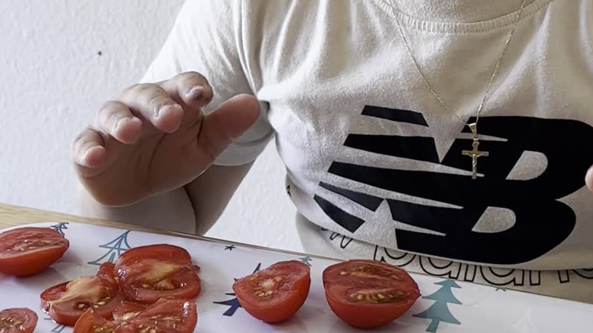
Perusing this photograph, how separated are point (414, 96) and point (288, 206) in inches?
25.0

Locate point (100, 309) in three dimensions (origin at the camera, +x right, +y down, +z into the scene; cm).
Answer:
(-12, 8, 55)

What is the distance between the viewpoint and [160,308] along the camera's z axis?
530 mm

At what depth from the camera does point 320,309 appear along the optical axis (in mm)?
538

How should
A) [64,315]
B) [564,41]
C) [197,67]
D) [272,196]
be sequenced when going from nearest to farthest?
[64,315] → [564,41] → [197,67] → [272,196]

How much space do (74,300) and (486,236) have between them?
0.32 m

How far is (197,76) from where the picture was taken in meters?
0.63

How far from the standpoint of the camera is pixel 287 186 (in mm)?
823

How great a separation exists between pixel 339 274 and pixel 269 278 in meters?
0.04

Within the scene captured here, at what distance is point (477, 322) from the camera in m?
0.52

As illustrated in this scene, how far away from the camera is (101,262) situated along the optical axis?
23.6 inches

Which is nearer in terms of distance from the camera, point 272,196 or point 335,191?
point 335,191

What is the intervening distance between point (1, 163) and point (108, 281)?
1036 millimetres

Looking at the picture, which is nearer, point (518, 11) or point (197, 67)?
point (518, 11)

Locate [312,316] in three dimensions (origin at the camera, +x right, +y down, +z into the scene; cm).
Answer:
(1, 9, 53)

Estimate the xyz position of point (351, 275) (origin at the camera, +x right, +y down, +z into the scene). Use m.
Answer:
(0.03, 0.07, 0.54)

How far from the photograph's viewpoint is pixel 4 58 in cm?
143

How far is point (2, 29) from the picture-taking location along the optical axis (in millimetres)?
1411

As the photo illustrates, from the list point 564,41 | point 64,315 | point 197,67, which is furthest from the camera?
point 197,67

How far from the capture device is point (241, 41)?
760 millimetres

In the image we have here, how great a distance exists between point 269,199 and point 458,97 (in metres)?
0.66

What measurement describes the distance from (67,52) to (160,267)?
872mm
